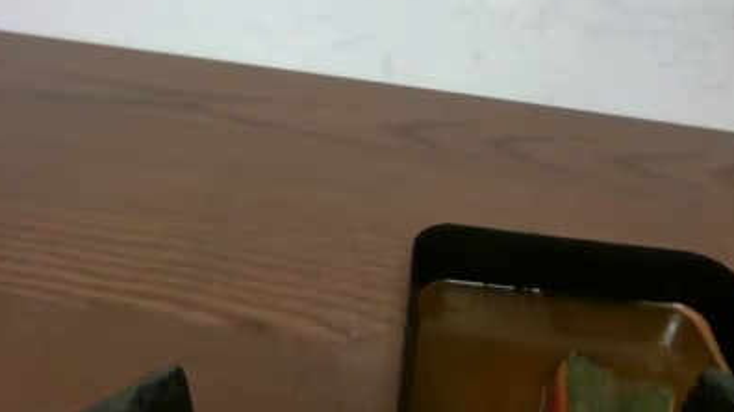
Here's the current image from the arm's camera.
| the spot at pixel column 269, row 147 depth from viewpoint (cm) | 48.6 |
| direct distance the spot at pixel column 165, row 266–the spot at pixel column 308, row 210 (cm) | 9.9 |
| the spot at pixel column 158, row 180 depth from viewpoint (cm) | 43.6 |
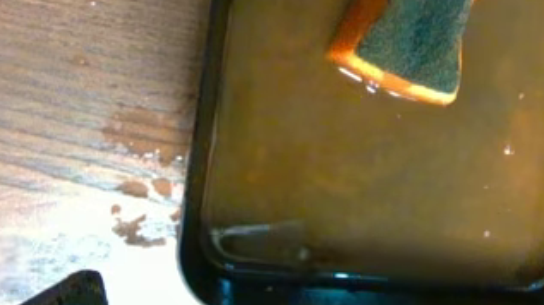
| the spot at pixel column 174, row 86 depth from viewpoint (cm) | 24.3 |
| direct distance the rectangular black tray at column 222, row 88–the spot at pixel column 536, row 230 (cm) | 16.5 |
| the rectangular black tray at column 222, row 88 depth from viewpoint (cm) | 24.1 |
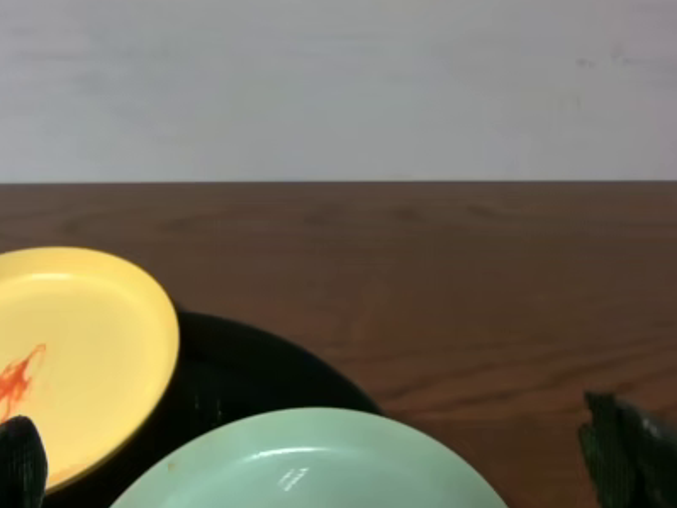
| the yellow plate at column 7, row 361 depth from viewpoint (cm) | 31.6 |
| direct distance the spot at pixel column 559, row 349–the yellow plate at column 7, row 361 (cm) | 36.3 |
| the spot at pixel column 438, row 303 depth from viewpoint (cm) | 44.2 |
